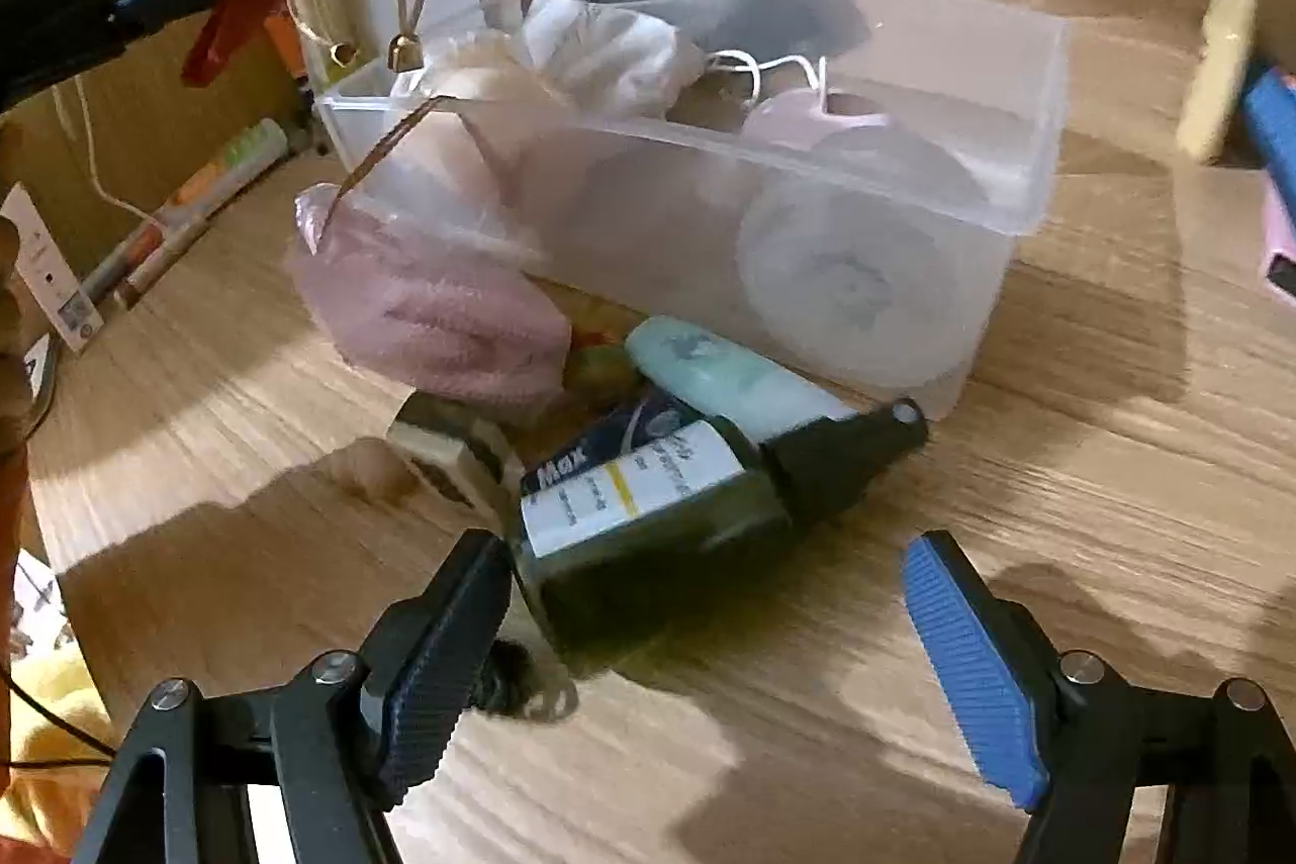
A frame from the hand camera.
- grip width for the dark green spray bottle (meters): 0.03
